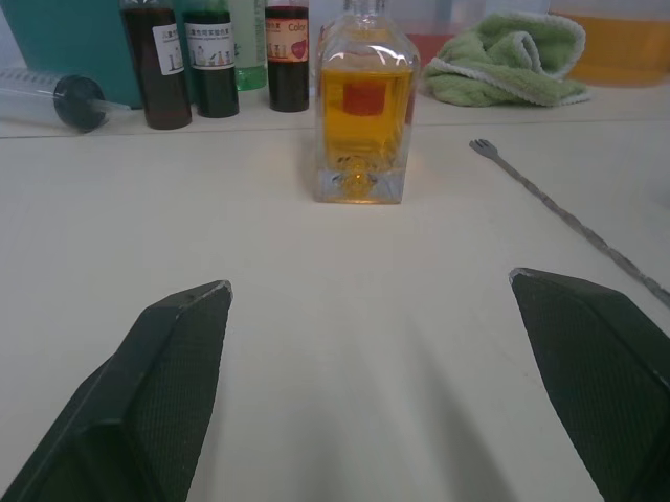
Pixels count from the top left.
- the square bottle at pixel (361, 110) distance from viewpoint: 0.22 m.
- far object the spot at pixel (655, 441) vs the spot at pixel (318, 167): The spot at pixel (318, 167).
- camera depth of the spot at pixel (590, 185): 0.27 m.
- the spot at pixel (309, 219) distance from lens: 0.23 m.
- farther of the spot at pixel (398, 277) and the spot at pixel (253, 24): The spot at pixel (253, 24).
